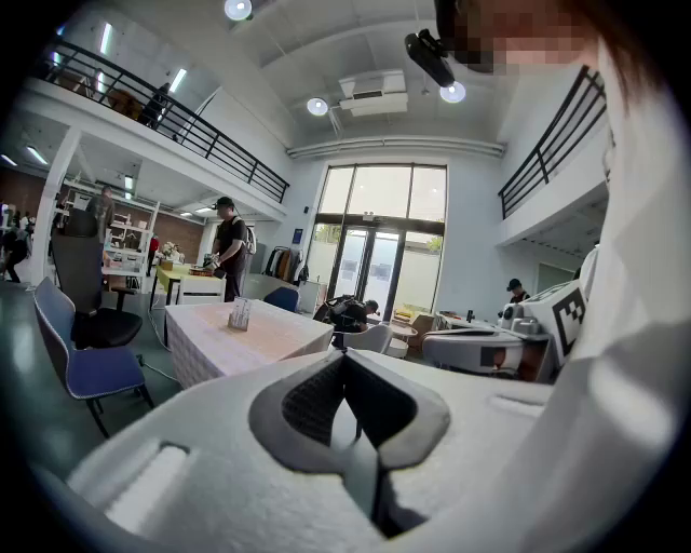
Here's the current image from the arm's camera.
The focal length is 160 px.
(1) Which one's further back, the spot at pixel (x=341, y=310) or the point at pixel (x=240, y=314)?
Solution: The spot at pixel (x=341, y=310).
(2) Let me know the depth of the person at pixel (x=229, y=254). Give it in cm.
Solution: 181 centimeters.
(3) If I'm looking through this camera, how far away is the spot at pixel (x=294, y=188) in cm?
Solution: 481 centimeters.
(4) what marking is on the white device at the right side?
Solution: It has a black-and-white square marker pattern on it.
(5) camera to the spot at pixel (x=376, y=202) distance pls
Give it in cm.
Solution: 418 centimeters.
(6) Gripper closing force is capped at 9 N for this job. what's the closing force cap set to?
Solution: 9 N
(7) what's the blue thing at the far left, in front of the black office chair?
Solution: A blue chair
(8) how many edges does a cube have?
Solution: 12 edges
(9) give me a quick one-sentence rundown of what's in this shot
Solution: A fisheye view of a bright, high-ceilinged room with an upper railing, tables, chairs and several people, with gripper jaws in the foreground.
